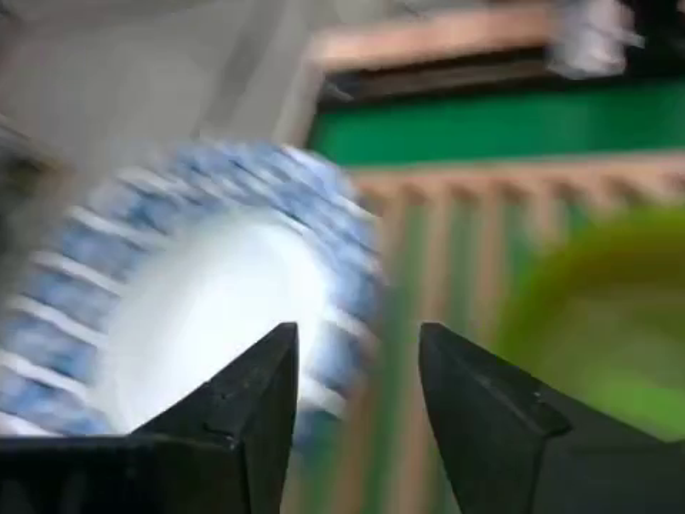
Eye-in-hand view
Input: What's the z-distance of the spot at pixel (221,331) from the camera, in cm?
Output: Roughly 23.9 cm
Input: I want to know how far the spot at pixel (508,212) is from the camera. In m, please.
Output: Roughly 0.250 m
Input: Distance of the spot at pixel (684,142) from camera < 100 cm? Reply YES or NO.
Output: YES
